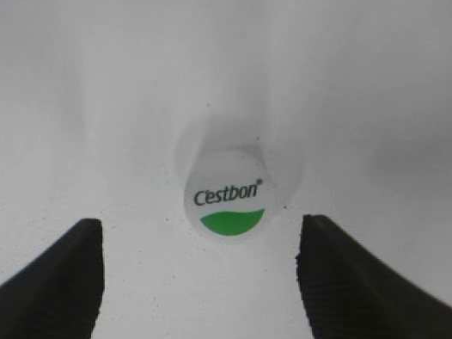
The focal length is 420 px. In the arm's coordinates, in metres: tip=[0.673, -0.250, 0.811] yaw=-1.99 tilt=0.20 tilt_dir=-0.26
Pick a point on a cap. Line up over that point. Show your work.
Cap: at (228, 190)
Going straight down, the gripper lands at: (203, 235)
Offset right in the picture ≈ 0.007 m
Offset up in the picture ≈ 0.015 m
Picture right, in the arm's axes = (cos(yaw), sin(yaw)) = (cos(-1.99), sin(-1.99)) = (-0.407, -0.913)
Picture up, in the arm's axes = (-sin(yaw), cos(yaw)) = (0.913, -0.407)
Move = offset right × picture right + offset up × picture up = 0.007 × (-0.407, -0.913) + 0.015 × (0.913, -0.407) = (0.011, -0.012) m
Target = tip + move = (0.673, -0.250) + (0.011, -0.012) = (0.684, -0.262) m
Distance to move = √(0.011² + (-0.012)²) = 0.016 m
Lined up before moving (within 0.02 m)? 0.016 < 0.02, so yes
